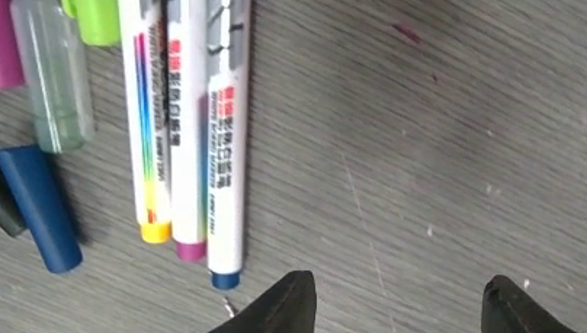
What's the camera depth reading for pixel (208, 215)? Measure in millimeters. around 191 millimeters
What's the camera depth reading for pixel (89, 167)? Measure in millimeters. around 205 millimeters
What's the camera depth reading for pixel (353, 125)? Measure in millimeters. around 177 millimeters
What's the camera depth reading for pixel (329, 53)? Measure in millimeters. around 170 millimeters
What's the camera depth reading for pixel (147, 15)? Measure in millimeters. around 170 millimeters
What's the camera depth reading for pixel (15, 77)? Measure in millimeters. around 190 millimeters
